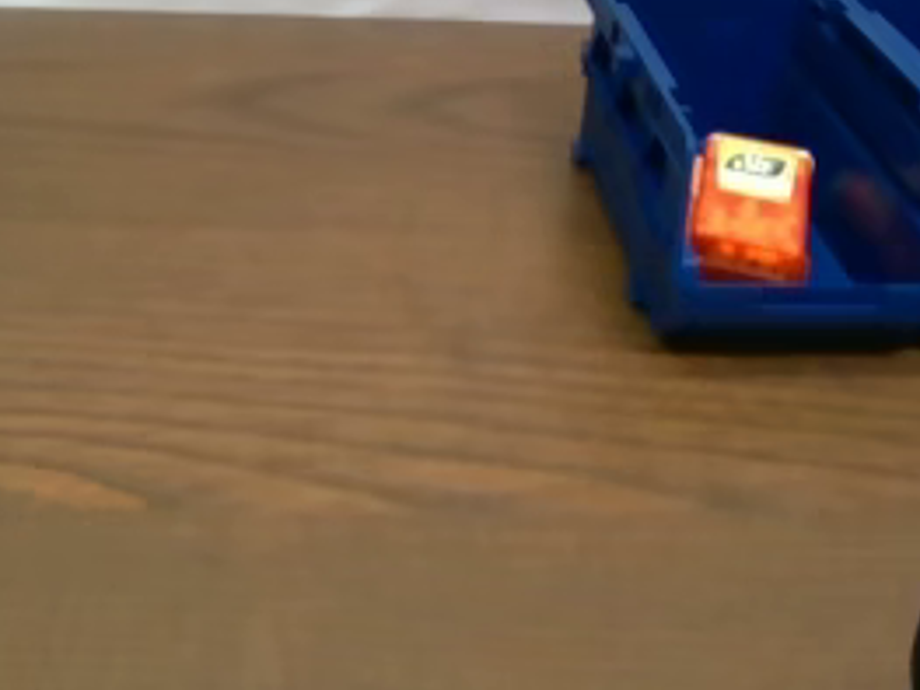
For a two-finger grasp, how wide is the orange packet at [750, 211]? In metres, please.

The real width of the orange packet at [750, 211] is roughly 0.040 m.

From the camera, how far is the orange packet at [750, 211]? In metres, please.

From the lens, the orange packet at [750, 211] is about 0.385 m away.

